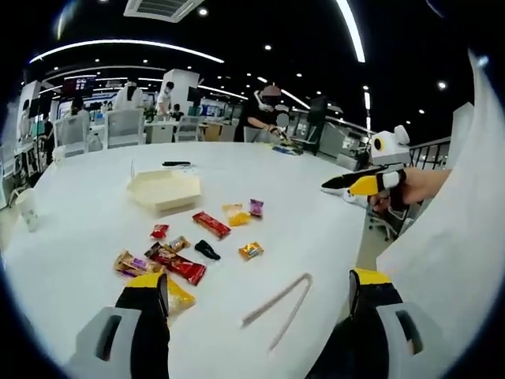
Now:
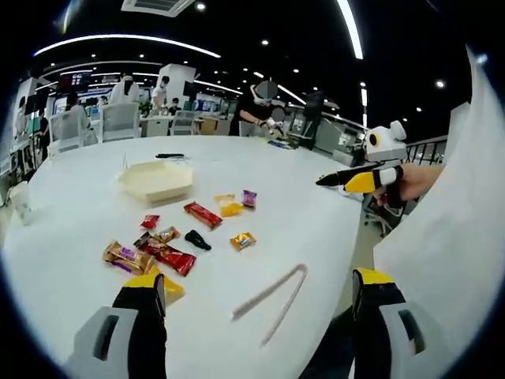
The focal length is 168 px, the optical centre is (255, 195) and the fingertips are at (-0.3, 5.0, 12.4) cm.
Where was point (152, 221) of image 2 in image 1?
[162, 231]
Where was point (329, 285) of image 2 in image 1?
[333, 292]
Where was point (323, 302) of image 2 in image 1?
[326, 308]
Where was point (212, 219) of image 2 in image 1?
[221, 228]
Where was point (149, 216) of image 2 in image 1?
[159, 226]
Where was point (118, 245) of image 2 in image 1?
[129, 256]
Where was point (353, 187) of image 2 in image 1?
[357, 190]
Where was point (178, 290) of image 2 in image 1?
[190, 299]
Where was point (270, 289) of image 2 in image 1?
[277, 298]
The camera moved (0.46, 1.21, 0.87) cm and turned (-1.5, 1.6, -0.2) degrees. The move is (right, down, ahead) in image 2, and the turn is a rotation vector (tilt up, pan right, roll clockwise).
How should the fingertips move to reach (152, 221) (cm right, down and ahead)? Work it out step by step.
In image 1: (162, 231)
Lens distortion: too large to triangulate
Estimated depth ≈ 25.2 cm
Right of the camera ≈ -18.1 cm
Down from the camera ≈ 4.5 cm
From the fingertips = (right, down, depth) - fingertips = (-18.1, 4.5, 25.2) - (-0.3, 5.0, 12.4) = (-17.8, -0.5, 12.8) cm
Between the fingers? no
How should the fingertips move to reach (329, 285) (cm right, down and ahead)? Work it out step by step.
In image 1: (333, 292)
Lens distortion: too large to triangulate
Estimated depth ≈ 22.7 cm
Right of the camera ≈ 12.1 cm
Down from the camera ≈ 14.6 cm
From the fingertips = (right, down, depth) - fingertips = (12.1, 14.6, 22.7) - (-0.3, 5.0, 12.4) = (12.4, 9.6, 10.3) cm
Between the fingers? no
